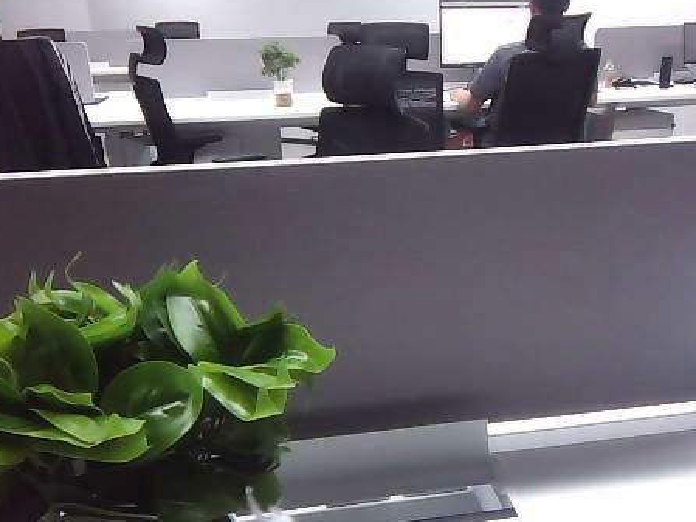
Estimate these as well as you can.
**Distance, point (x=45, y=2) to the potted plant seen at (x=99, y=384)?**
approximately 570.5 cm

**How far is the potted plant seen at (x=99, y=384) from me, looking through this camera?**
approximately 38.5 cm

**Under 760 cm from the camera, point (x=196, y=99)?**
yep

